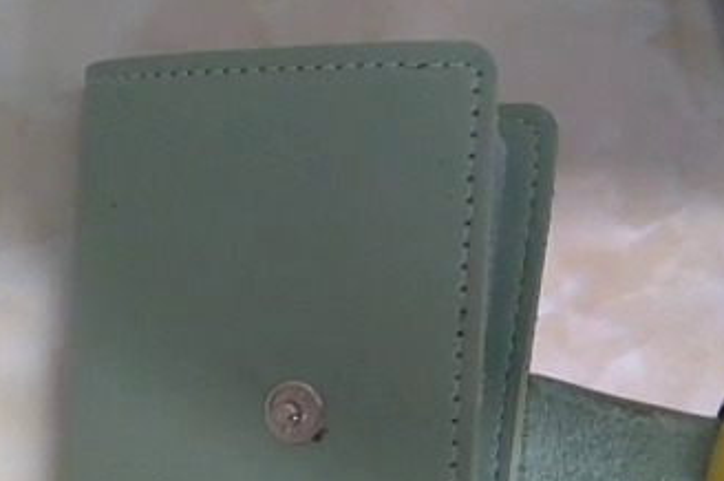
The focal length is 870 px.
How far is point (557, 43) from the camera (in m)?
0.194
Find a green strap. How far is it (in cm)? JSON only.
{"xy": [608, 462], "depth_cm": 12.3}
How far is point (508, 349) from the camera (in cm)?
12.5
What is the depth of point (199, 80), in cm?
13.3
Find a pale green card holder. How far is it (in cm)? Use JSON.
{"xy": [288, 407], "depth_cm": 12.6}
